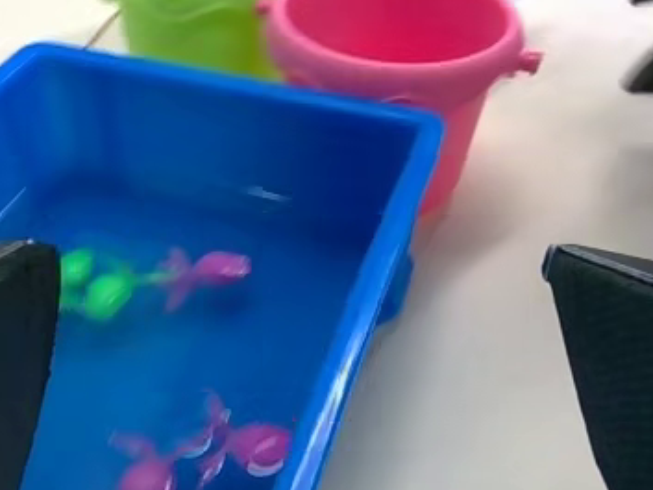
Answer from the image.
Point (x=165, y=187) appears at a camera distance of 13.8 inches.
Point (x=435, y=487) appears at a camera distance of 10.1 inches.
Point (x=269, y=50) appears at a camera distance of 13.0 inches.
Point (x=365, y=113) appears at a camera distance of 11.8 inches.
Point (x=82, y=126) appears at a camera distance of 13.3 inches.
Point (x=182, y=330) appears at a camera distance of 11.5 inches.
